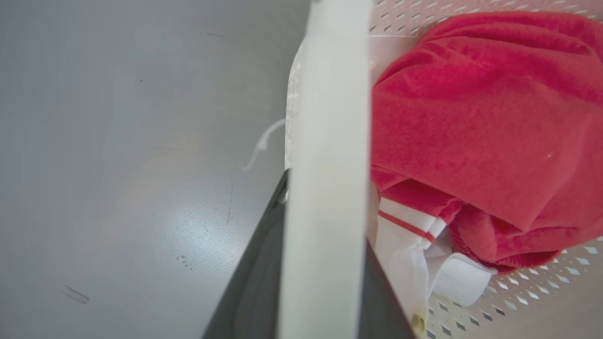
So is the point at 136,196 further from the camera than 14cm, would you say? Yes.
Identify the one closer to the camera: the point at 168,32 or the point at 200,254. Answer in a sentence. Pretty sure it's the point at 168,32.
For the log: distance between the point at 117,229 and the point at 103,257? Answer in a sentence. They're about 3cm apart.
What is the distance between the camera and the point at 99,209? Answer in a sentence. The depth is 17cm.
Is the gap between the camera and the point at 103,257 smaller than 10cm? No.
From this vantage point, how far off is the point at 117,229? Answer in a sentence. It's 17cm away.
Give the depth of the point at 121,283 relative to the camera. Tell me briefly. Roughly 19cm.
Could you work out the distance between the point at 136,196 and the point at 168,32? Tell me briefly. Best guess: 12cm.
